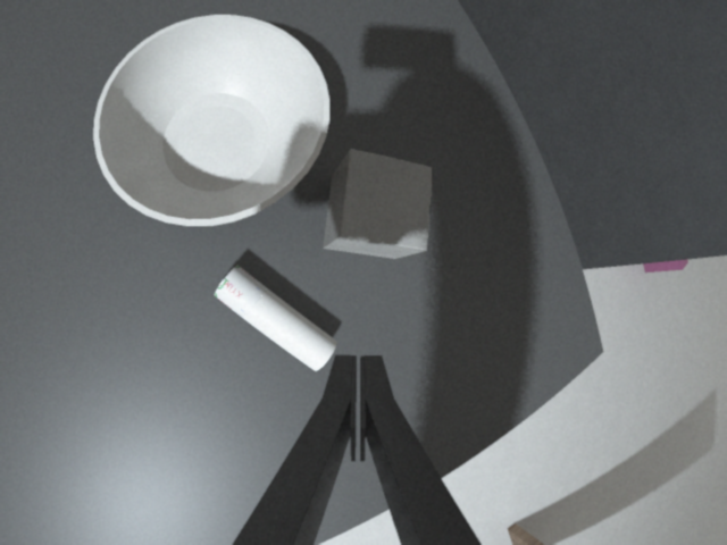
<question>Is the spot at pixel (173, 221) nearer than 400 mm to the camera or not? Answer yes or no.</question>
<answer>yes</answer>
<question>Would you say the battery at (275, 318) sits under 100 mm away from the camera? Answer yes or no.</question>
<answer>no</answer>
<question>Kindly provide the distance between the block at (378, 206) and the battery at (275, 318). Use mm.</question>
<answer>78 mm</answer>
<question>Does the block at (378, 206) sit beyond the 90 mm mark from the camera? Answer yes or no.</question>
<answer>yes</answer>
